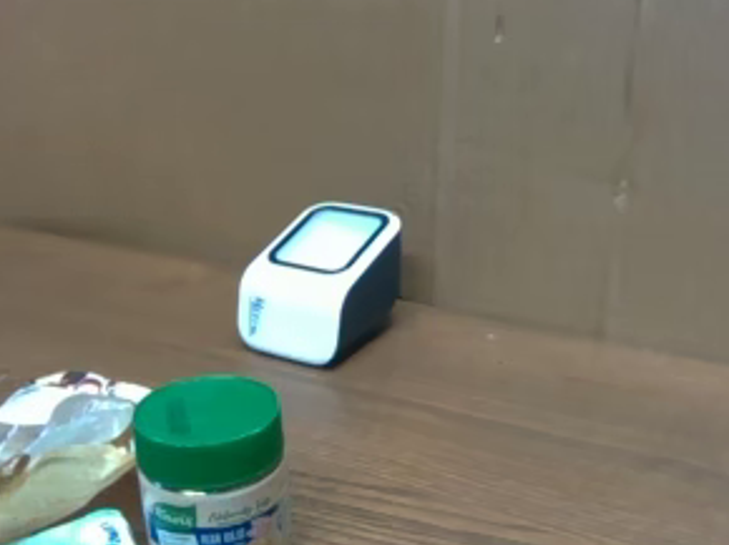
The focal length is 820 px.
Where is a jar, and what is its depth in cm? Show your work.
Location: (209, 443)
Opposite edges: (141, 495), (288, 478)
Apparent size = √((288 - 141)² + (495 - 478)²) = 148 px
Physical size ≈ 6.5 cm
Depth = focal length × physical size / apparent size = 820 × 6.5 / 148 = 36.0 cm
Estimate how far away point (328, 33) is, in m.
0.677
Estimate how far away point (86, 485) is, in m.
0.385
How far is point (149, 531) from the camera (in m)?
0.367
